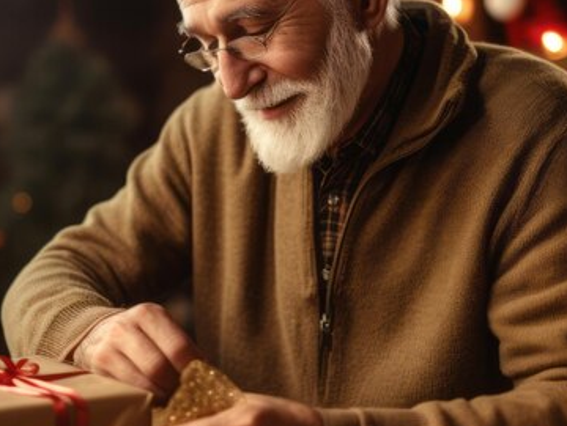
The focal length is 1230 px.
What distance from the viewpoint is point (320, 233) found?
5.84 ft

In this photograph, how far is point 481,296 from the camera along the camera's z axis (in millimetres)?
1622

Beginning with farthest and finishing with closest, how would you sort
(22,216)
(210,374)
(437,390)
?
(22,216)
(437,390)
(210,374)

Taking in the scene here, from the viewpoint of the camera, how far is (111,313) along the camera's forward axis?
161cm

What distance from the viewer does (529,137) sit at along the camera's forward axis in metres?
1.63

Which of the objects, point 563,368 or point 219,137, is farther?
point 219,137

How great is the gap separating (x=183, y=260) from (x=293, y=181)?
30 centimetres

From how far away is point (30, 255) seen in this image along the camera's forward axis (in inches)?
178

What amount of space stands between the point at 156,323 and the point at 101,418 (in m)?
0.25

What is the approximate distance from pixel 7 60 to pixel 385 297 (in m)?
3.69

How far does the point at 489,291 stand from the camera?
1.63 meters

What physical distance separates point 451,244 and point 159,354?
0.45 meters

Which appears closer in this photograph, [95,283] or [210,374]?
[210,374]

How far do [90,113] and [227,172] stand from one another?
9.11ft

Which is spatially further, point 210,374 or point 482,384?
point 482,384

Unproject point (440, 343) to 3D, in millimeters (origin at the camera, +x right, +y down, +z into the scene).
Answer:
(206, 172, 1633)

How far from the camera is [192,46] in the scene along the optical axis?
4.58 metres

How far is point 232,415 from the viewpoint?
124 cm

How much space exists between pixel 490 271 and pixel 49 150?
10.3 feet

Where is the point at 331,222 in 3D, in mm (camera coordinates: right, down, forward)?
(69, 14, 1780)

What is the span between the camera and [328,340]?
1729 millimetres

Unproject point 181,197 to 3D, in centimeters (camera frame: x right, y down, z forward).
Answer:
(-16, -3, 200)

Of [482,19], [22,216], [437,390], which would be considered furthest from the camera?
[22,216]
